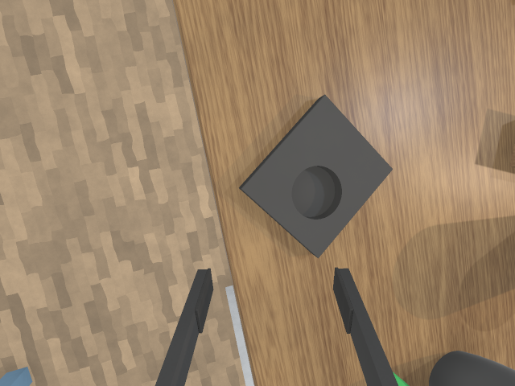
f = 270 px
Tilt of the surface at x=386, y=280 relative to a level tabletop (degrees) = 0
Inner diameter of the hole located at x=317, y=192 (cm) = 4.4
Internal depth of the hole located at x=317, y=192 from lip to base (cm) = 1.2
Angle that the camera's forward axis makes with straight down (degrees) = 13
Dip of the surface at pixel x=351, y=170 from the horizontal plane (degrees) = 0
